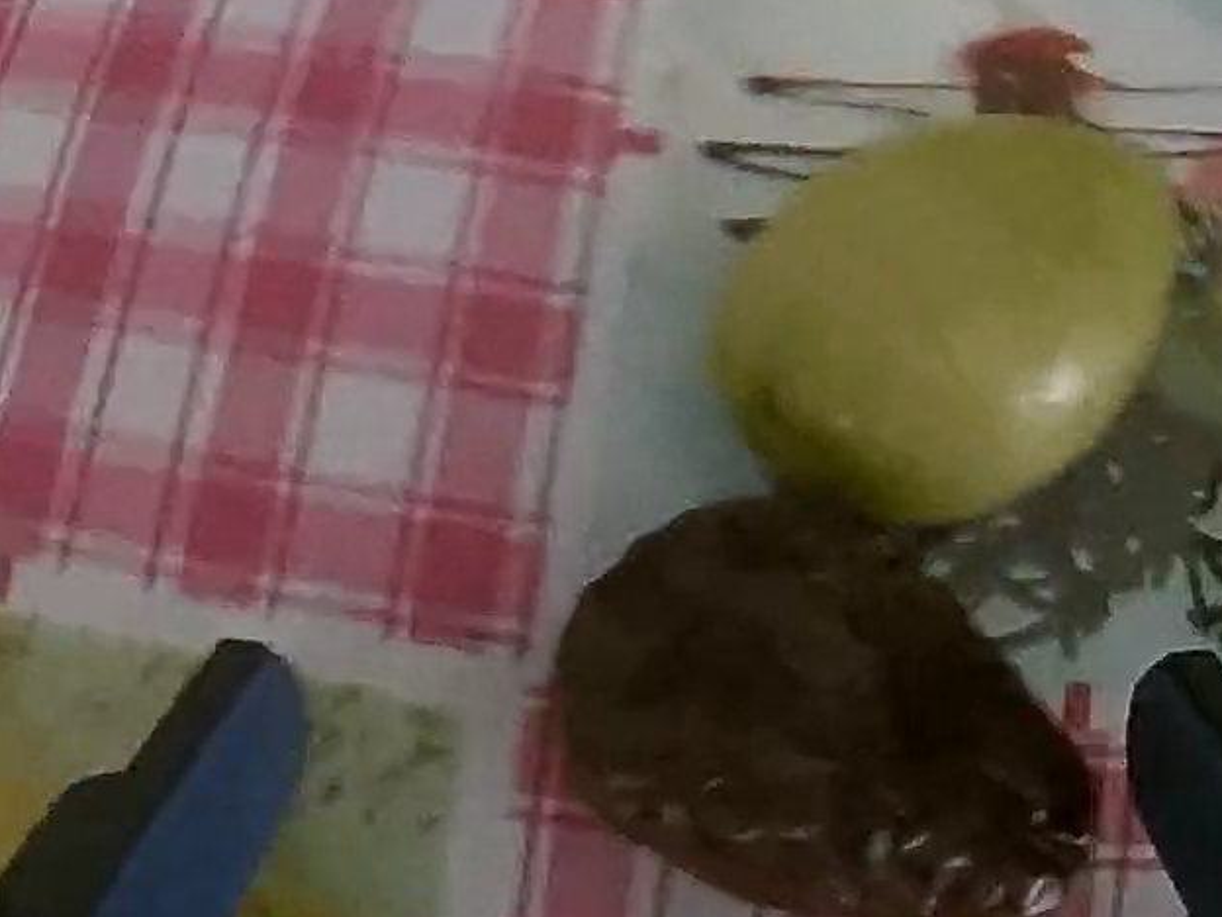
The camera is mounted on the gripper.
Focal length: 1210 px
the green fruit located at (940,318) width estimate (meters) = 0.04
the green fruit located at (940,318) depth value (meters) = 0.11
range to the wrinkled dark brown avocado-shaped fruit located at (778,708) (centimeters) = 10
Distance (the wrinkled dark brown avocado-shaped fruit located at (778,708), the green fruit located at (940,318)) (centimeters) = 4
